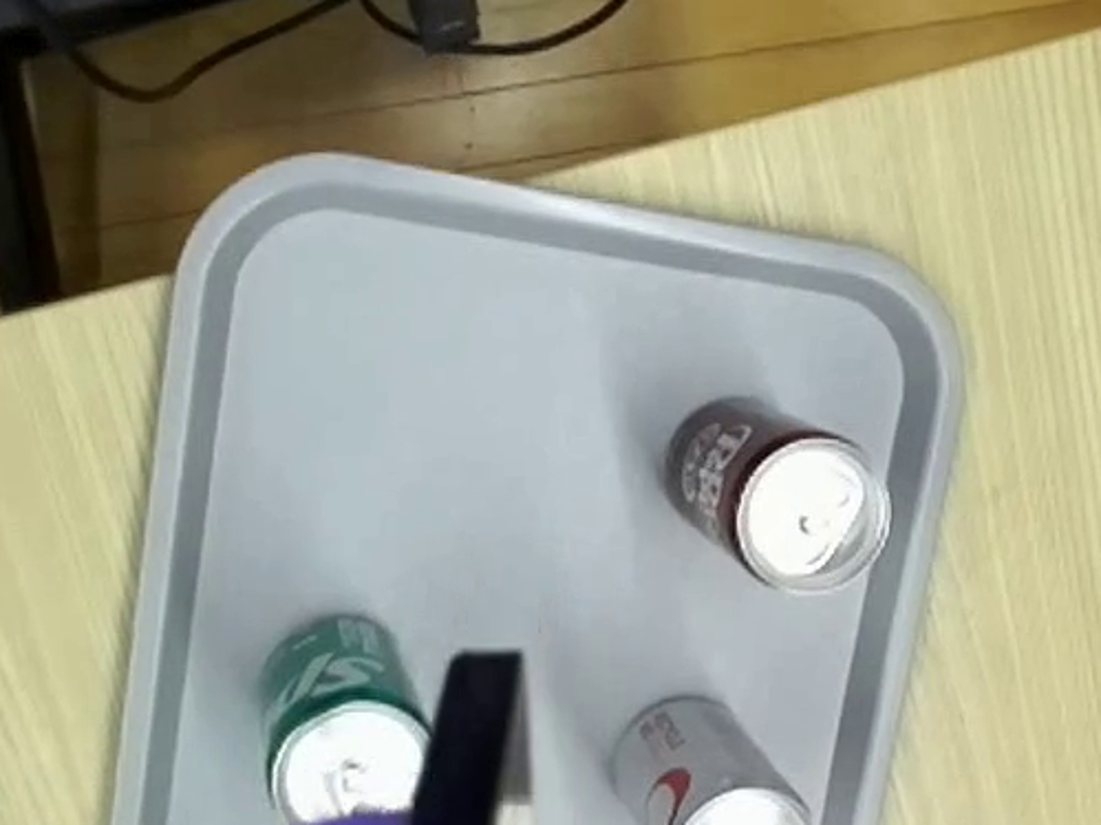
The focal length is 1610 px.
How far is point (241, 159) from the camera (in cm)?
124.4
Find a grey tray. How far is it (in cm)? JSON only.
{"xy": [453, 338], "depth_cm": 60.8}
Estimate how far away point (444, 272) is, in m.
0.603
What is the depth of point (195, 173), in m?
1.237
